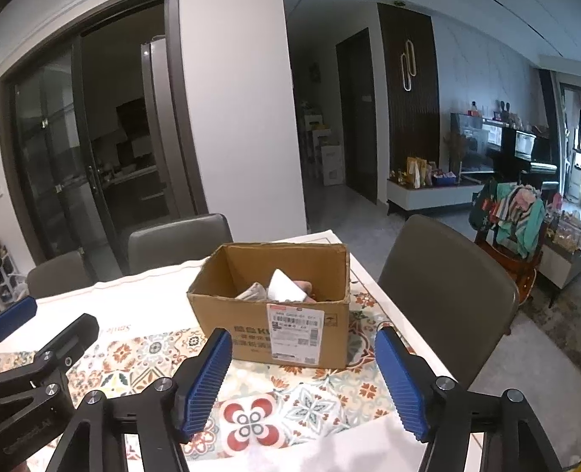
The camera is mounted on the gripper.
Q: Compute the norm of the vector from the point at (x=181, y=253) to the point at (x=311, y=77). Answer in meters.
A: Estimated: 3.99 m.
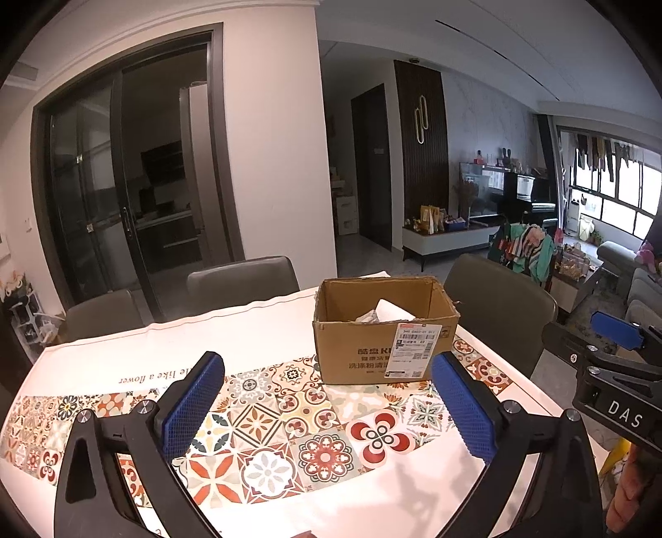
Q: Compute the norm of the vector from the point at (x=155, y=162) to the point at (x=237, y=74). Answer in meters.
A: Estimated: 2.42 m.
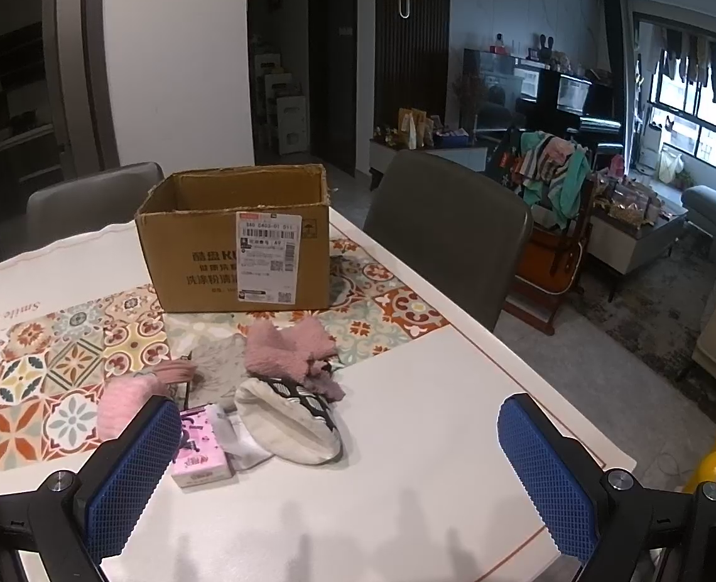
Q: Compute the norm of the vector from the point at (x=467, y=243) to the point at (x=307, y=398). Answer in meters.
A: Estimated: 0.36 m.
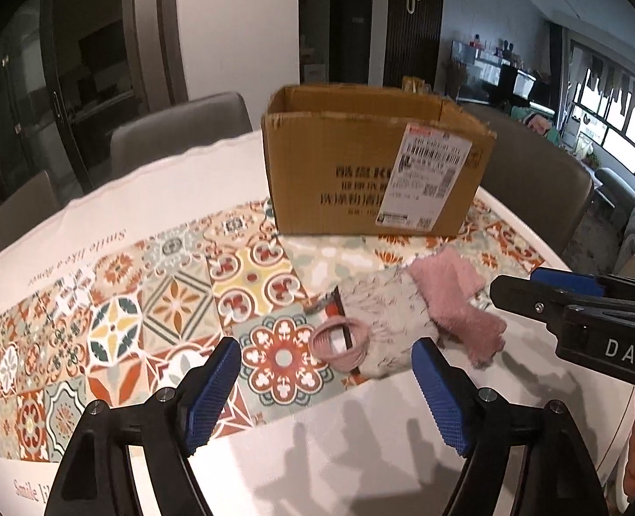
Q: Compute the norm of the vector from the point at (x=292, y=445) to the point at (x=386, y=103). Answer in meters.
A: Estimated: 0.40 m.
